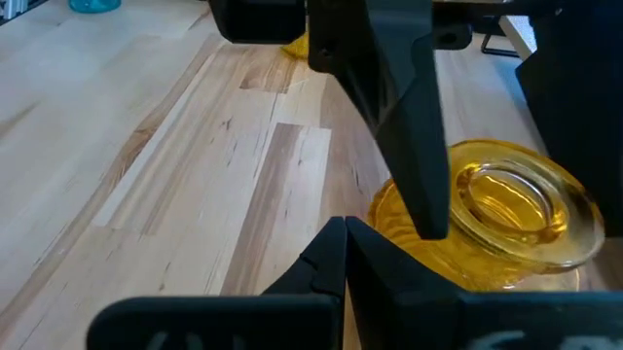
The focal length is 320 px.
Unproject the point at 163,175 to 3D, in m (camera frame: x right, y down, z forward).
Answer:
(-0.104, 0.000, 0.212)

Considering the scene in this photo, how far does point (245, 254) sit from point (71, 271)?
91mm

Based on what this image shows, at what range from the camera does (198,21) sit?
0.365 metres

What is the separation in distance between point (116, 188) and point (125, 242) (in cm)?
4.4

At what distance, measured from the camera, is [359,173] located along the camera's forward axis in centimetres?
22.4

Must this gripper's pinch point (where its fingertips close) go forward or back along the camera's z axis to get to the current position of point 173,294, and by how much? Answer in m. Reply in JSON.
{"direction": "forward", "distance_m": 0.051}

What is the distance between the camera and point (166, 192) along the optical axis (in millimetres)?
203

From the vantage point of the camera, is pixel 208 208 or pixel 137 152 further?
pixel 137 152

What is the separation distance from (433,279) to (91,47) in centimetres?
38.6

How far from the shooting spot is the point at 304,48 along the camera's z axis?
31.7cm

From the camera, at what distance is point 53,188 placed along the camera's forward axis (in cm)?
19.9

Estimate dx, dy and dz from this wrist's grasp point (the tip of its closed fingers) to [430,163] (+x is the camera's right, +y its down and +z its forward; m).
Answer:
(0.019, -0.021, -0.028)

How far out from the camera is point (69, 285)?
6.30 inches

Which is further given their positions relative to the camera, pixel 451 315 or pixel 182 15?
pixel 182 15

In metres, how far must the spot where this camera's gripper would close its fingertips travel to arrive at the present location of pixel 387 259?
0.038

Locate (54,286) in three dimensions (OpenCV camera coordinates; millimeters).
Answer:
(-134, 57, 159)

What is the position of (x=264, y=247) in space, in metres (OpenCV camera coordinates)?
(-0.030, 0.042, 0.181)

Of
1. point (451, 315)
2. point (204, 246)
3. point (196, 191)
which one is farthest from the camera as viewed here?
point (196, 191)

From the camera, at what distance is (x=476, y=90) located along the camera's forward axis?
30.5 centimetres

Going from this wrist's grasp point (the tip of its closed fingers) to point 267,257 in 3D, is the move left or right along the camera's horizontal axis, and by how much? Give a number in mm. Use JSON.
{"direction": "left", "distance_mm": 39}

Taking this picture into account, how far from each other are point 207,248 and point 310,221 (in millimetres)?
61

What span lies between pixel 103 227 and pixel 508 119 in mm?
320

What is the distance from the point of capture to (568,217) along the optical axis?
9.1 centimetres

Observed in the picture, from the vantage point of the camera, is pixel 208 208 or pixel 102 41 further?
pixel 102 41

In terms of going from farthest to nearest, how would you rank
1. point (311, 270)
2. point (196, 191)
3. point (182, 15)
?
1. point (182, 15)
2. point (196, 191)
3. point (311, 270)

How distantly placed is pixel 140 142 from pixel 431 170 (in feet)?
0.722

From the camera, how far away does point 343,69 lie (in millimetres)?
114
